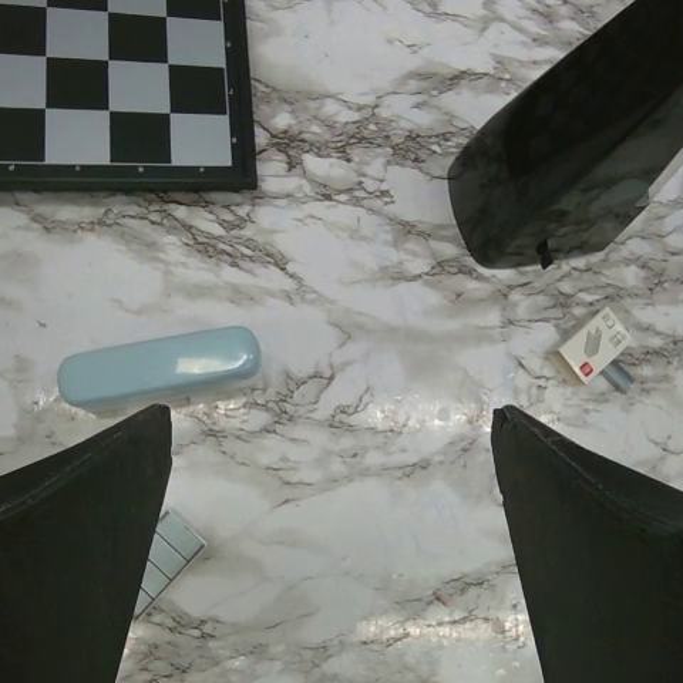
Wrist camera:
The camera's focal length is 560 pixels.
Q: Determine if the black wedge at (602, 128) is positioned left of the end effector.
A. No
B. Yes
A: A
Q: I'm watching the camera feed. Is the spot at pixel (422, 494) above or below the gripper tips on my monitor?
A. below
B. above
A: A
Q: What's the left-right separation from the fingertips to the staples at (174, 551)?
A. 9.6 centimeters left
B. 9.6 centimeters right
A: A
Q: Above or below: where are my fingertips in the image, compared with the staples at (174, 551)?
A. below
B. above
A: B
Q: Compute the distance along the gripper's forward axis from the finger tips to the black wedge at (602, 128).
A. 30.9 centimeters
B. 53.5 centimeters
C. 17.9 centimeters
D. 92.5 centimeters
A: C
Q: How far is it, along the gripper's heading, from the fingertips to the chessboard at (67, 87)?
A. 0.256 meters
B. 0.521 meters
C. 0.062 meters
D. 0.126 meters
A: A
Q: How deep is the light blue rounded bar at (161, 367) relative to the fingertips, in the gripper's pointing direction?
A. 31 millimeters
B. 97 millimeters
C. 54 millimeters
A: B
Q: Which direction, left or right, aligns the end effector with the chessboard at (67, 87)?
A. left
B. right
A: A
